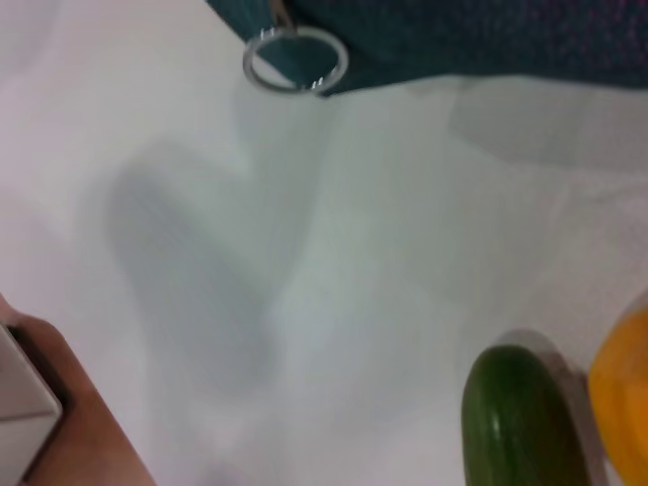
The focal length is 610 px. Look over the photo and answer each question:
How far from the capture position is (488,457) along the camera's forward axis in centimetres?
23.4

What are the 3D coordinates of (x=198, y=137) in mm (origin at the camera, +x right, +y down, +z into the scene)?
(-80, -66, 373)

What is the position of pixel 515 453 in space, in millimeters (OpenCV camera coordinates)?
(68, 77, 229)

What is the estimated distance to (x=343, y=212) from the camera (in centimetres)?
32.4

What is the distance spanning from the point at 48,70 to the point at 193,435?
0.280m

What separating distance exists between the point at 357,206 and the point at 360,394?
0.316 feet

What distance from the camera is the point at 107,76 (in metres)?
0.414

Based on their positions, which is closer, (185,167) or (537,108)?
(537,108)

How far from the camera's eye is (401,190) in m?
0.311

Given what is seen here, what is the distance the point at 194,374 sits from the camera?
35.2 centimetres

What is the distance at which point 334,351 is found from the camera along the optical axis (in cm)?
31.6

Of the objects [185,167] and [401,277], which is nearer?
[401,277]

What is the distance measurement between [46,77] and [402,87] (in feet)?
0.895

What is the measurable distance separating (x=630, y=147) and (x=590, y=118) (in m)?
0.021

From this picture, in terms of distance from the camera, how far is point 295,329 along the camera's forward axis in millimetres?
328

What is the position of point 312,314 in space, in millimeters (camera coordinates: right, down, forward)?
(-10, 36, 324)

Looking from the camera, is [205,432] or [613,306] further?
[205,432]

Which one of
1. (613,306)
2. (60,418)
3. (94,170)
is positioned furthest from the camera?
(60,418)

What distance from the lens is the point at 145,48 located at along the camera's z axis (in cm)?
40.3

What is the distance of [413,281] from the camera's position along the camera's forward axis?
30.2cm

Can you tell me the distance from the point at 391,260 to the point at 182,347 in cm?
13.7

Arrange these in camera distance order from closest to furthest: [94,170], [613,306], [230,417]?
1. [613,306]
2. [230,417]
3. [94,170]

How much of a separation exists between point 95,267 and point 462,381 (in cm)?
24.4
